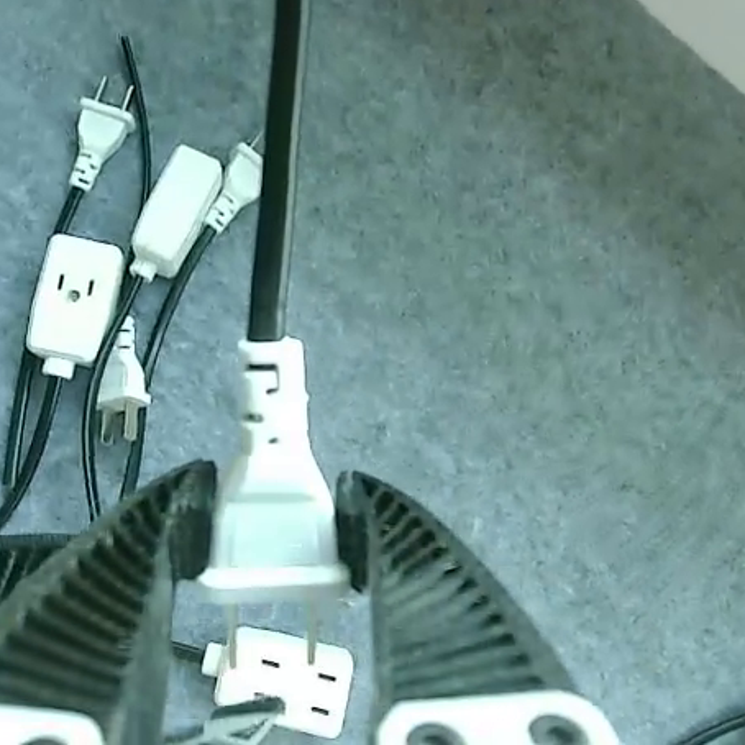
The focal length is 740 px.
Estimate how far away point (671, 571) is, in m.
0.327
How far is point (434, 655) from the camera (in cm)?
9.0
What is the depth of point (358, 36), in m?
0.365
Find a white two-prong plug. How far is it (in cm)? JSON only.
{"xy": [271, 535], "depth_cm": 12.2}
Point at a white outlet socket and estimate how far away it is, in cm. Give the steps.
Position in the image: (279, 678)
Edge pixels: (204, 661), (349, 696)
Span in the image = sqrt((349 - 204)^2 + (696 - 661)^2) = 149 px
True span ≈ 5.7 cm
Depth = focal length * true span / span in the image = 740 * 5.7 / 149 = 28.3 cm
